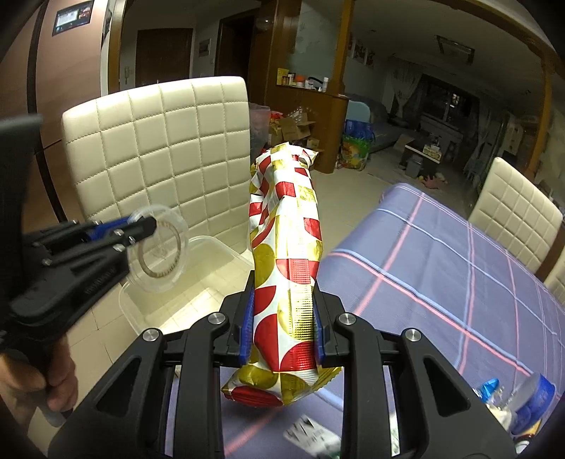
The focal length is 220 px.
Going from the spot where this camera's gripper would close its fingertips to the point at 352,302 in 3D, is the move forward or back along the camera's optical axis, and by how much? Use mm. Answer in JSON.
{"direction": "forward", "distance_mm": 93}

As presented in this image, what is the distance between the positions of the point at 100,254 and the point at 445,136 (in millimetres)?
6182

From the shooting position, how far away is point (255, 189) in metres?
0.16

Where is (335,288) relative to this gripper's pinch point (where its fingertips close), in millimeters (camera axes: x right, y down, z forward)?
(60, 34, 107)

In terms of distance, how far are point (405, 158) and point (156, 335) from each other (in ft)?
11.35

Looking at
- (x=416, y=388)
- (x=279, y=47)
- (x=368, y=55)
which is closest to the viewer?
(x=416, y=388)

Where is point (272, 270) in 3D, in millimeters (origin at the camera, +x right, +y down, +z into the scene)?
(-4, 20, 96)

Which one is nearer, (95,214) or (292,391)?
(292,391)

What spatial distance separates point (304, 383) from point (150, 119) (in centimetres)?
40.7

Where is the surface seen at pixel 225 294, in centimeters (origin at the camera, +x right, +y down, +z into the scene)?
(-14.3, 17.0, 51.7)

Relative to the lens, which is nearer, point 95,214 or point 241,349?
point 241,349

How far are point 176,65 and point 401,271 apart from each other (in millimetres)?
3812

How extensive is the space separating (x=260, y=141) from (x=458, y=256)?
2.06 meters

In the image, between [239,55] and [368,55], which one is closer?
[239,55]

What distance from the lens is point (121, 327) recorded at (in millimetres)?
670

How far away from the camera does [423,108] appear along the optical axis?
405.0 centimetres

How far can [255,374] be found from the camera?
2.93 inches

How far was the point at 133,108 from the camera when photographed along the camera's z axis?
10.22 inches

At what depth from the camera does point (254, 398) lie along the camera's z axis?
0.07 metres

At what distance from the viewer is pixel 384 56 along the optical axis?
11.471 ft

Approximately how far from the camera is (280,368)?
74 millimetres

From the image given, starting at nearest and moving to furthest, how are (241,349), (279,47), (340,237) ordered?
1. (241,349)
2. (340,237)
3. (279,47)

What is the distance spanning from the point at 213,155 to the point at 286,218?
0.37 m

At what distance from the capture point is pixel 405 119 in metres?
4.47

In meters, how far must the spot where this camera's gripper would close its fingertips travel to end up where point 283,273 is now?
0.04

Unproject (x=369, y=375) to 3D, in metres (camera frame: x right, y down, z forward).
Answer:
(0.026, 0.044, 0.050)

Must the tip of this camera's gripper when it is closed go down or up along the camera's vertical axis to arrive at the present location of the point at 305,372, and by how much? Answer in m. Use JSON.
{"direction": "down", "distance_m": 0.024}
